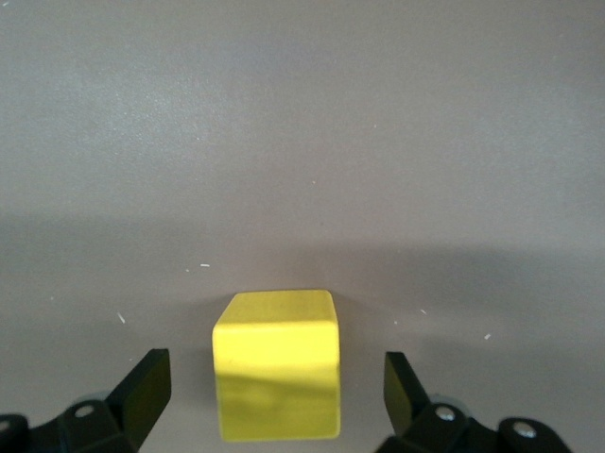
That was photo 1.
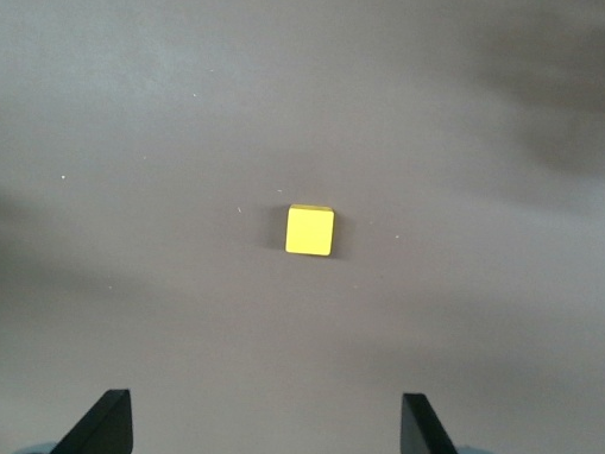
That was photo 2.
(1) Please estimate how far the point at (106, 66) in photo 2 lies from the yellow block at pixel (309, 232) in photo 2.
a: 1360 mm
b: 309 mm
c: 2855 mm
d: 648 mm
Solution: b: 309 mm
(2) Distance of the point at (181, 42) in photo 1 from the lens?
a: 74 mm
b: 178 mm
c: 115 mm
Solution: b: 178 mm
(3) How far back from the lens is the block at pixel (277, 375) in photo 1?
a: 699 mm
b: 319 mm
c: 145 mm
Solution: c: 145 mm
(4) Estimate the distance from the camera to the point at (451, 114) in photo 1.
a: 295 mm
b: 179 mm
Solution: b: 179 mm
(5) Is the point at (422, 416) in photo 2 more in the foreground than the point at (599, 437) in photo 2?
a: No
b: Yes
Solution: b: Yes
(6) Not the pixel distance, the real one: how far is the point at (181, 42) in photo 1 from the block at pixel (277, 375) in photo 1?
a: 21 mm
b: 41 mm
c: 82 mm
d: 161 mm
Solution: d: 161 mm
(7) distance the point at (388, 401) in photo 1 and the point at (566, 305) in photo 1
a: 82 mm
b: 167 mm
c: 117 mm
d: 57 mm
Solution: c: 117 mm
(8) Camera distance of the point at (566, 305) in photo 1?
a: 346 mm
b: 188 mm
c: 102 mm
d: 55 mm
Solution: b: 188 mm
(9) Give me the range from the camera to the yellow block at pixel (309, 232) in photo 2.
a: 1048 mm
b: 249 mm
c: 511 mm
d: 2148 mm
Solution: c: 511 mm
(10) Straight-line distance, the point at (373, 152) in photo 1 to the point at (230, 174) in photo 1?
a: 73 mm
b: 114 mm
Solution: a: 73 mm
